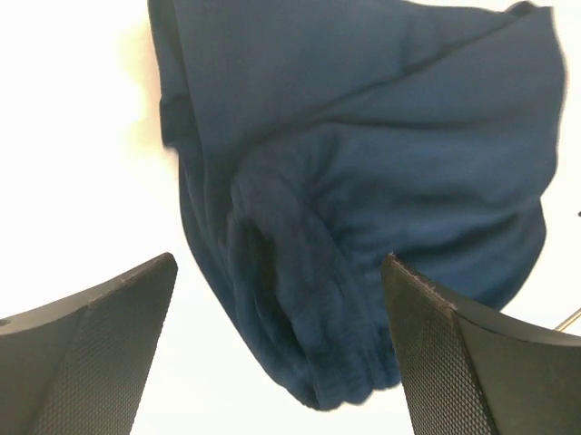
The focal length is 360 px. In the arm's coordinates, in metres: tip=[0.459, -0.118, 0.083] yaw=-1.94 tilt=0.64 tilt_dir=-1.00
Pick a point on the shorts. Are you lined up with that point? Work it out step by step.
Shorts: pixel (363, 163)
Spot straight below the gripper: (250, 230)
Gap right in the image ≈ 0.069 m
Gap up in the image ≈ 0.028 m
Image right, in the arm's axes = (cos(yaw), sin(yaw)) = (cos(-1.94), sin(-1.94)) = (-0.361, -0.933)
Image up, in the arm's axes = (-sin(yaw), cos(yaw)) = (0.933, -0.361)
Move = gap right × image right + gap up × image up = 0.069 × (-0.361, -0.933) + 0.028 × (0.933, -0.361) = (0.001, -0.074) m
Goal = tip + move = (0.459, -0.118) + (0.001, -0.074) = (0.460, -0.192) m
Distance to move = √(0.001² + (-0.074)²) = 0.074 m
Lined up (within 0.02 m)? 0.074 ≥ 0.02, so no
